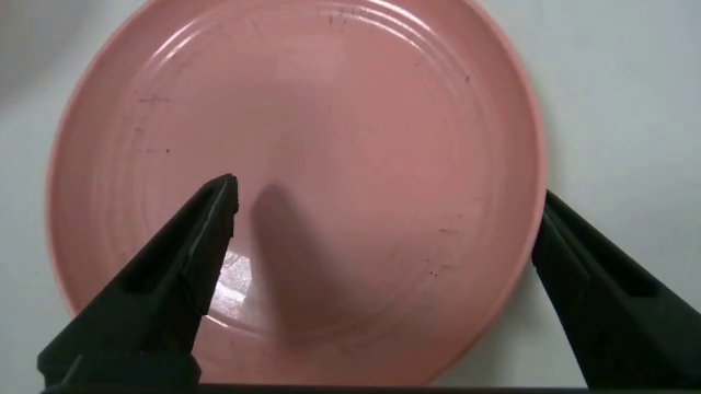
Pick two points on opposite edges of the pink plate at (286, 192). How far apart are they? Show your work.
True size ≈ 17.6 cm
Endpoints: (48, 192), (543, 192)
Size in the image = 543 - 48 = 495 px
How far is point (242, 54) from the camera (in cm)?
15.8
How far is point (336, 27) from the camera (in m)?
0.154
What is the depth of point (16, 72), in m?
0.187
